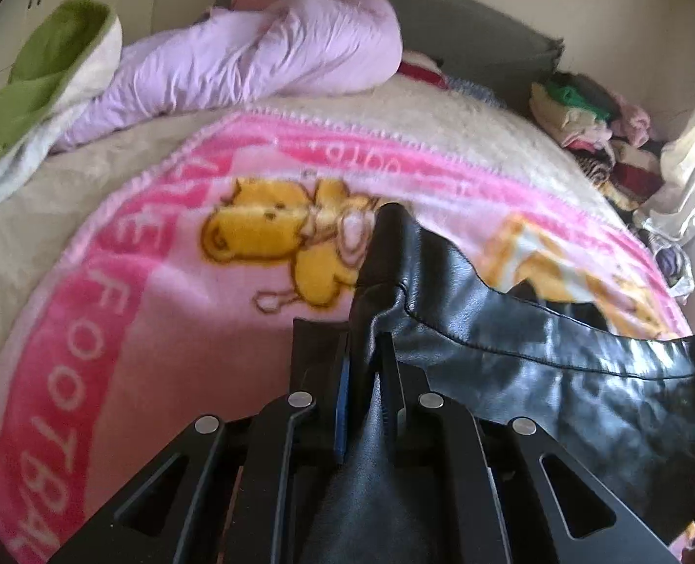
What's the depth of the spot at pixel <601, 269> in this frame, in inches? About 14.5in from the camera.
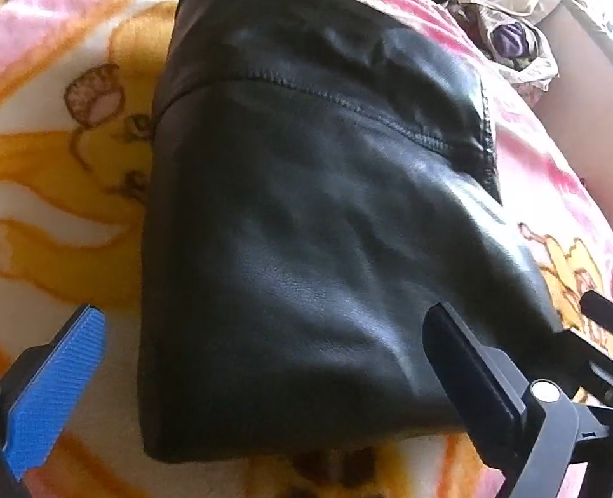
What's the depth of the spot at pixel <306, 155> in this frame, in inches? About 5.9in from the camera.
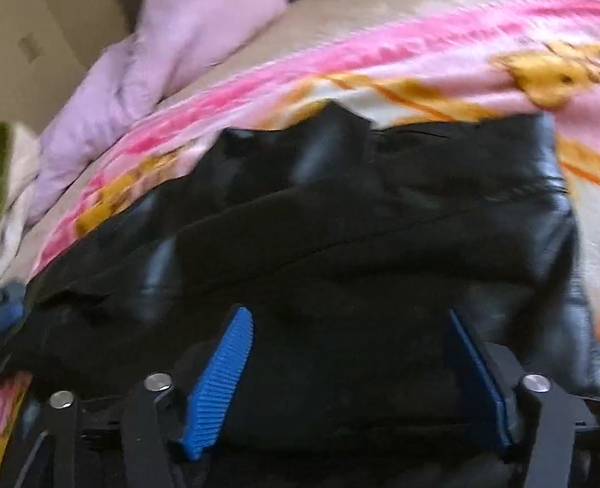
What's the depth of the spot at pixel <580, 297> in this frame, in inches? About 4.7in from the camera.
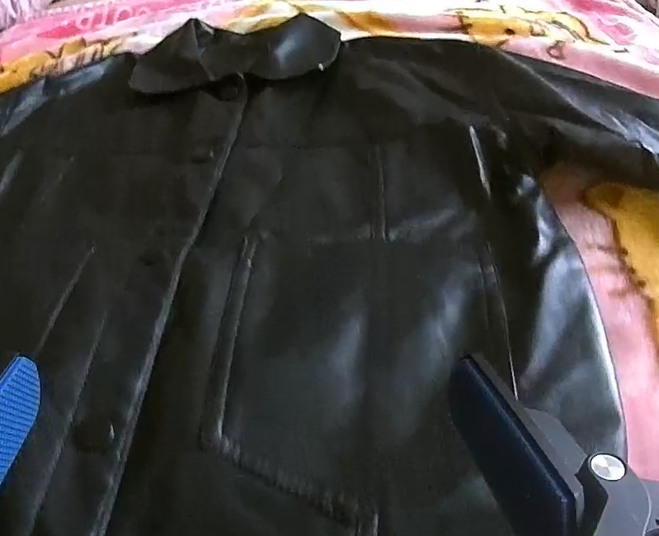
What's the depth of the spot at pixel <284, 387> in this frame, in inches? About 8.3in from the camera.
